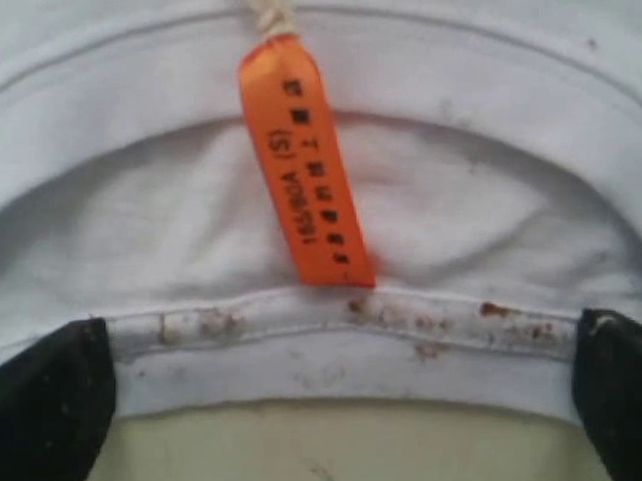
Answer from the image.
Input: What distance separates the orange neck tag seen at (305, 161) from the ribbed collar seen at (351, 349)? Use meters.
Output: 0.046 m
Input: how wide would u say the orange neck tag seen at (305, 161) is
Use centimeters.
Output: 1.3 cm
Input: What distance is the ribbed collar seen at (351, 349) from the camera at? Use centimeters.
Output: 12.1 cm
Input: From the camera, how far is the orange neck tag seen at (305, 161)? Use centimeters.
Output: 9.4 cm
